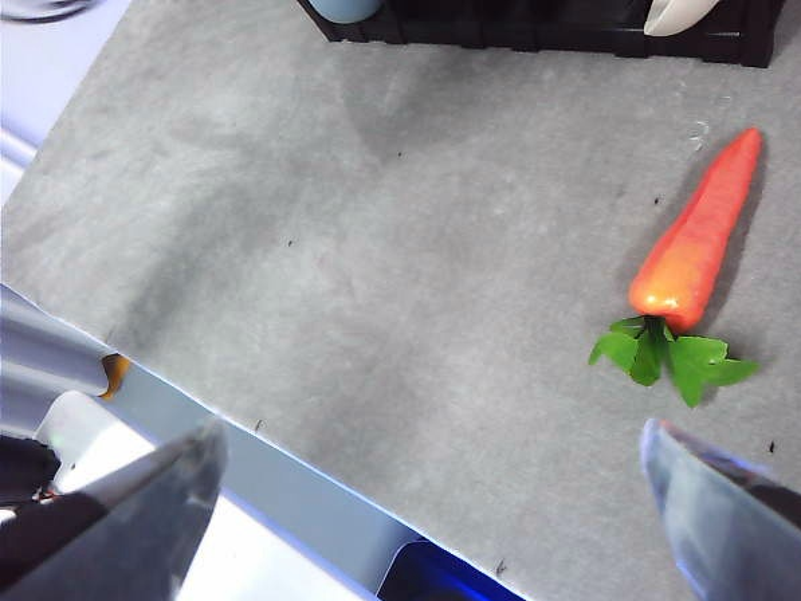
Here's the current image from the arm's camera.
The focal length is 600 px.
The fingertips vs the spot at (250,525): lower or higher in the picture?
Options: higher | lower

higher

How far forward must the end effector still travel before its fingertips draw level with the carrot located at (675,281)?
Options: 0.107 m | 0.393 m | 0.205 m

0.205 m

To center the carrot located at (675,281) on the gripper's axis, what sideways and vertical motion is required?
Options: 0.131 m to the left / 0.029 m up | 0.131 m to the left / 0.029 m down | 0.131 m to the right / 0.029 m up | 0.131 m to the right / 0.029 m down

0.131 m to the right / 0.029 m down

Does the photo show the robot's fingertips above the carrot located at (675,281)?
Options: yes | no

no

